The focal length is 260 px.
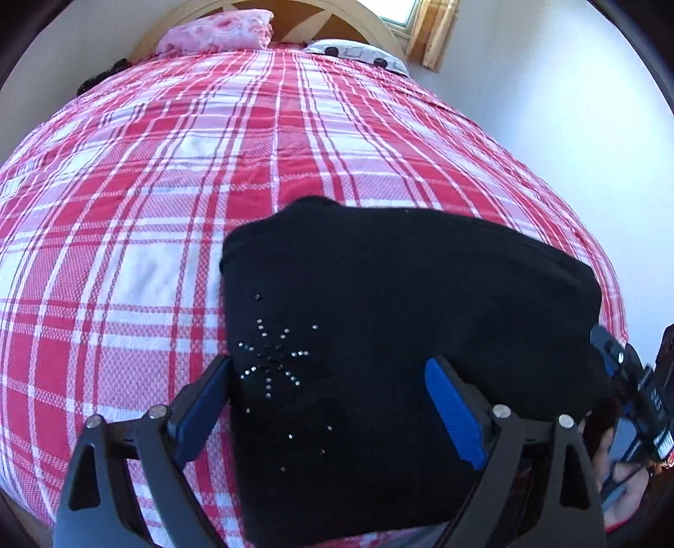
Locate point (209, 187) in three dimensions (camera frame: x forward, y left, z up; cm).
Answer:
(16.4, 8.7, 7.3)

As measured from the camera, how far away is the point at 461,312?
0.402 feet

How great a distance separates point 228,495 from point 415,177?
0.804 ft

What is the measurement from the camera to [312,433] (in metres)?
0.09

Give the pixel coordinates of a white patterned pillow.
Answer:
[358,52]

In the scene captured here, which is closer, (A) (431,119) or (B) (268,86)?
(B) (268,86)

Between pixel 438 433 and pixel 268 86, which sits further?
pixel 268 86

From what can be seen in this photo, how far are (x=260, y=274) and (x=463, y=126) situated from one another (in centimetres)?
75.9

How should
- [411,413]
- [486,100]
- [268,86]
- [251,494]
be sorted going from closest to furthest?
[251,494], [411,413], [268,86], [486,100]

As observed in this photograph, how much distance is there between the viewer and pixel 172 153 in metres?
0.18

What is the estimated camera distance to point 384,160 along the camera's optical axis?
0.21 metres

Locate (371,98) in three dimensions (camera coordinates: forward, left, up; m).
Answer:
(0.407, -0.083, 0.373)

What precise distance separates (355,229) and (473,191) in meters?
0.15

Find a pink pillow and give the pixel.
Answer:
[219, 33]

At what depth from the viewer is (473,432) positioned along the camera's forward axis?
6.3 cm

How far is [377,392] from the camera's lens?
0.10 m

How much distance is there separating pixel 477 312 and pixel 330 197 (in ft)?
0.38

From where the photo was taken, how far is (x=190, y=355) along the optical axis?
10.4 centimetres

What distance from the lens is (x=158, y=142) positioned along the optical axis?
189mm

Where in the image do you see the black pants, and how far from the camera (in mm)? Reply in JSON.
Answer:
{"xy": [379, 320], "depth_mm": 117}
